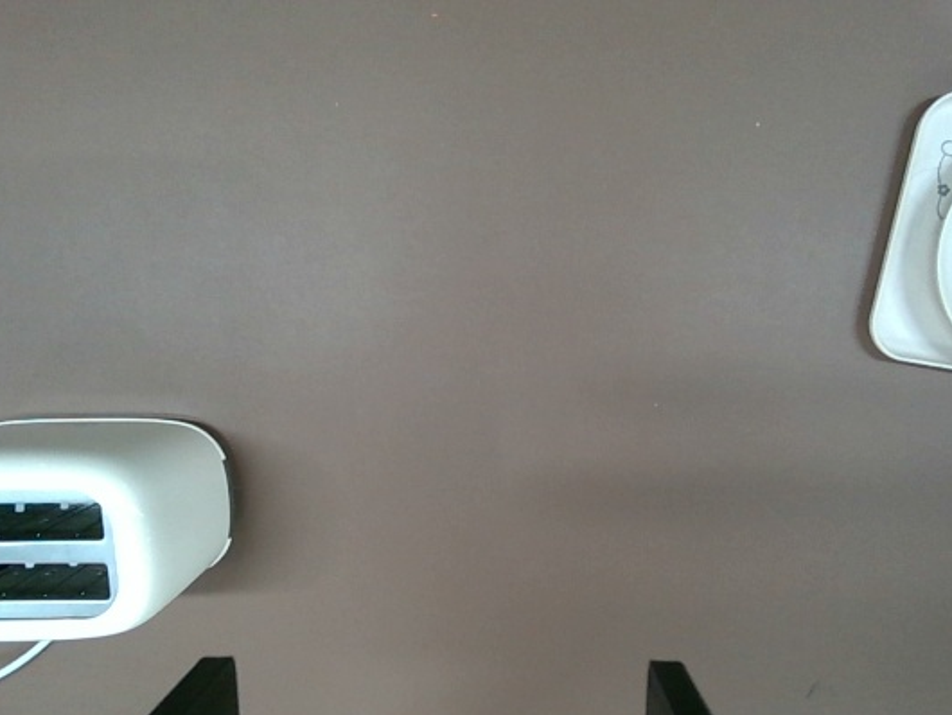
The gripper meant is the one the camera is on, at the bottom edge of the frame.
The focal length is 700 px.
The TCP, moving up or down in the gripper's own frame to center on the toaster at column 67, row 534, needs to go 2.8 cm down.
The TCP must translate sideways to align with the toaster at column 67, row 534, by 27.1 cm to the left.
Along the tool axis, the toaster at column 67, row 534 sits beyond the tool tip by 29.9 cm.
